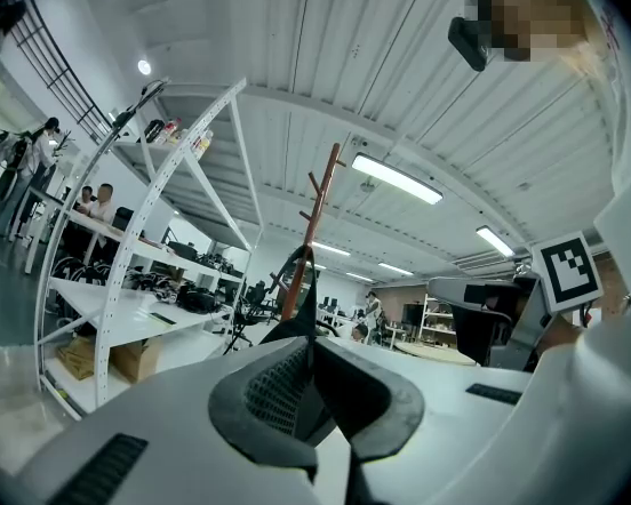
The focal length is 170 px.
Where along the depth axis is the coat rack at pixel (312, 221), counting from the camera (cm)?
61.4 centimetres
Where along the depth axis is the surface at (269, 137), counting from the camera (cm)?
205.7 centimetres
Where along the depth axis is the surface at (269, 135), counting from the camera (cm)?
201.3 centimetres
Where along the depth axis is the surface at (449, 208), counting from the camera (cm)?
237.1 centimetres
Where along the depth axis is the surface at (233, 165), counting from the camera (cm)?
120.0 centimetres
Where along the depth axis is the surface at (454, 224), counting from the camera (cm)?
268.3 centimetres
